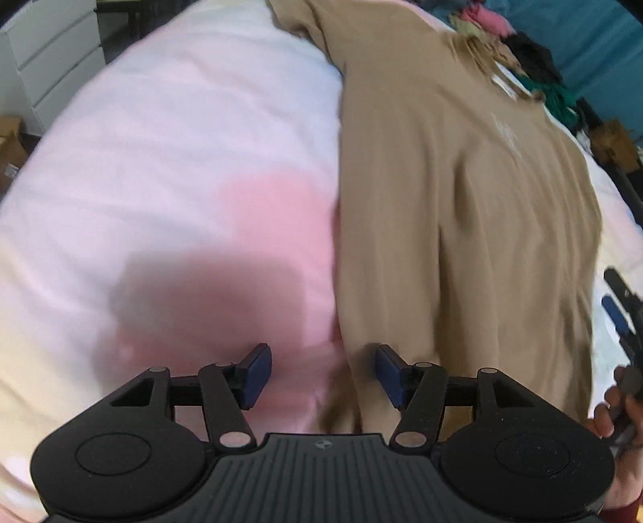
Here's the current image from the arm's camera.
Say which is nearer to the lens: the point at (194, 128) or the point at (344, 76). -> the point at (194, 128)
Say which is nearer to the lens: the point at (246, 268) or the point at (332, 187). -> the point at (246, 268)
Say which is nearer to the lens: the point at (179, 509) or the point at (378, 417). -> the point at (179, 509)
Distance, the point at (344, 76) to the point at (378, 417)? -> approximately 30.2 cm
Let me know the depth of the point at (435, 230). -> approximately 22.1 cm
